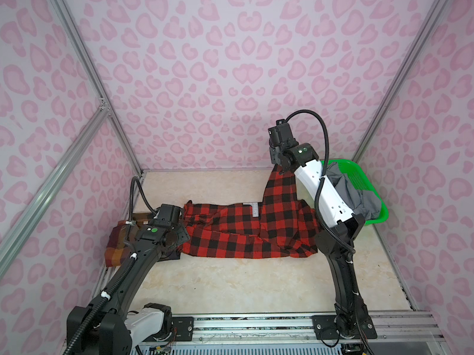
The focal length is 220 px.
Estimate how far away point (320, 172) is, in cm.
59.3
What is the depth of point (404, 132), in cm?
88.9
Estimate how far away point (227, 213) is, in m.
1.020
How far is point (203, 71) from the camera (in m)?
0.878
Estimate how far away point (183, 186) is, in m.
1.157
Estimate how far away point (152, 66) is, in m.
0.856
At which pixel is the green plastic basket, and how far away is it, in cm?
(347, 167), 113.4 cm
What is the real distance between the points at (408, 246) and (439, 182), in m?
0.285
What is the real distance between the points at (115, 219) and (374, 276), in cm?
112.8
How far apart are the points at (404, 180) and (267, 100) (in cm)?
65.4
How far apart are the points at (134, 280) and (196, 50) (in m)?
0.795
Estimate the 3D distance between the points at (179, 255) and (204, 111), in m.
0.634
